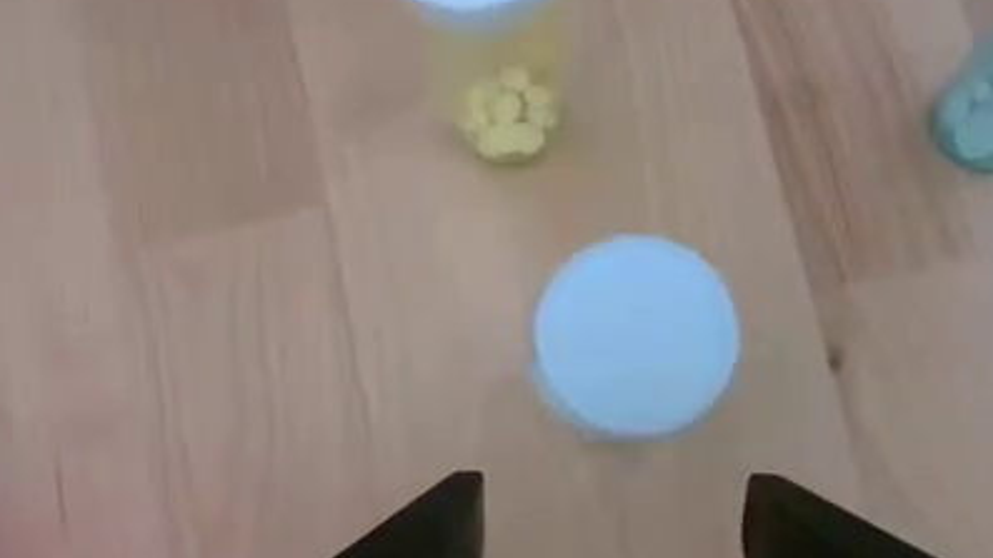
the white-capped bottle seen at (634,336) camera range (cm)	10.3
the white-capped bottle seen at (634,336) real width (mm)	26
